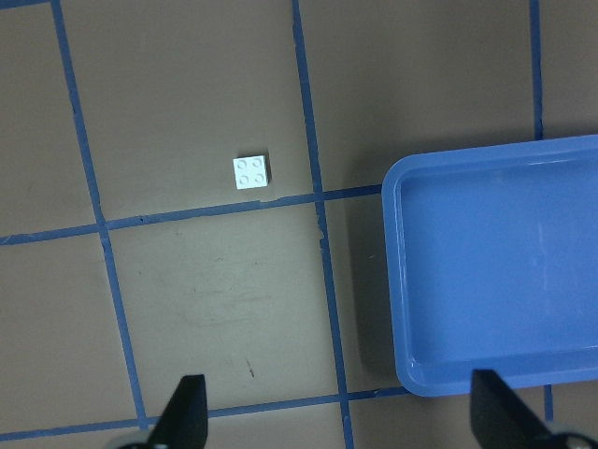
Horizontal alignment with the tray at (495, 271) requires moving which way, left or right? right
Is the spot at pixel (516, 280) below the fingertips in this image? no
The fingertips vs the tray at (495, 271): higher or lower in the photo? lower
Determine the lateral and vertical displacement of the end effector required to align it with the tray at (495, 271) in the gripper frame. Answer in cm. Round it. right: 20 centimeters, down: 3 centimeters
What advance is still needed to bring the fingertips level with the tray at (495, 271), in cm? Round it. 32 centimeters
